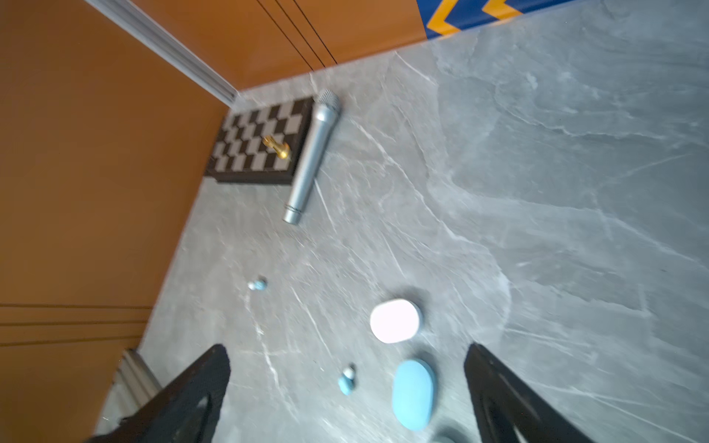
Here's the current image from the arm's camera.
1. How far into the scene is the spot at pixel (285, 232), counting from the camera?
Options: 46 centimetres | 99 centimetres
46 centimetres
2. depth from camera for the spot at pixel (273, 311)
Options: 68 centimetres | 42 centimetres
42 centimetres
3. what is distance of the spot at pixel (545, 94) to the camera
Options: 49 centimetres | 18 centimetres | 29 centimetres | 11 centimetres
29 centimetres
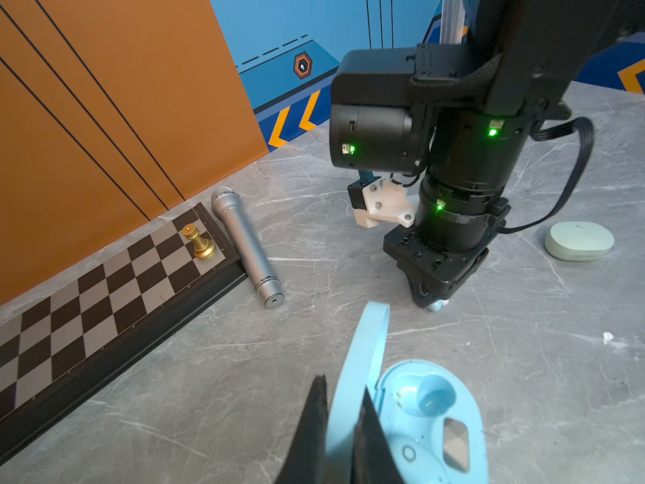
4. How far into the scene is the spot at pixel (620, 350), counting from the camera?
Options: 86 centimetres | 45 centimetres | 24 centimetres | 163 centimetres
24 centimetres
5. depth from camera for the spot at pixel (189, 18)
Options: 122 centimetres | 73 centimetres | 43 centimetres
43 centimetres
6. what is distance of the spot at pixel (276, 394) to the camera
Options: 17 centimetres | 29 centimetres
29 centimetres
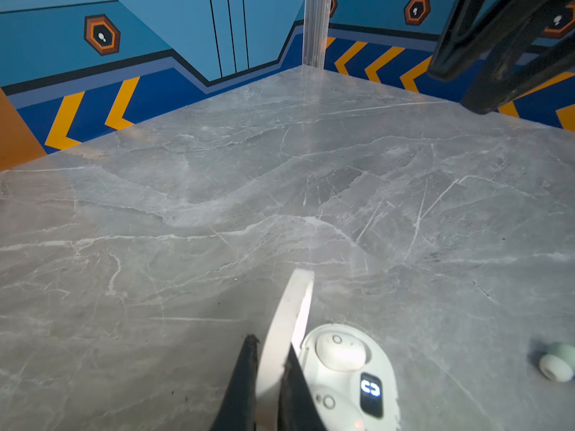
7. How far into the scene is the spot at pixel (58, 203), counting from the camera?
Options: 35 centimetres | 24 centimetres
24 centimetres
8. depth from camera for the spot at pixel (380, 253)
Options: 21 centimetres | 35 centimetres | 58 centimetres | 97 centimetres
21 centimetres
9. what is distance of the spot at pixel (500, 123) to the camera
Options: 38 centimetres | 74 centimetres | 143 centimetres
38 centimetres
